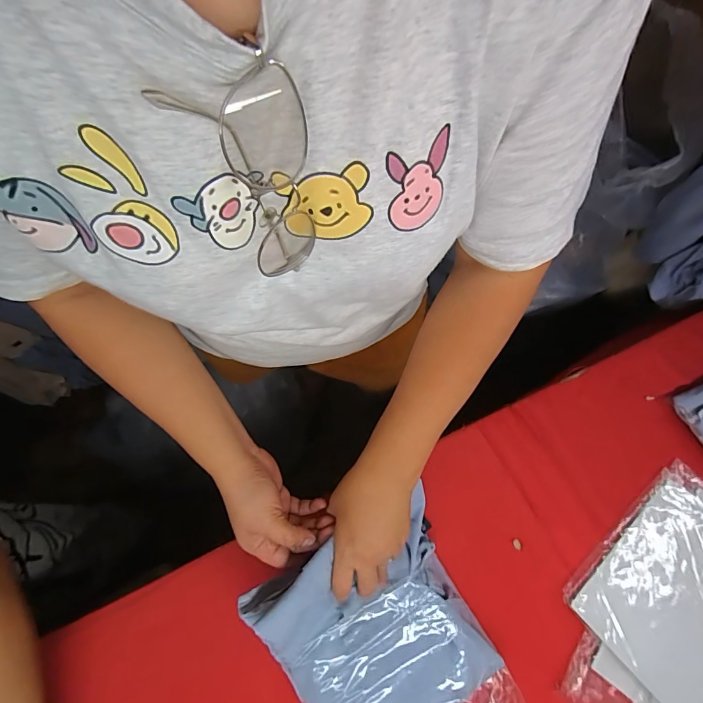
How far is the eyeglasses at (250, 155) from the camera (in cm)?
22.1
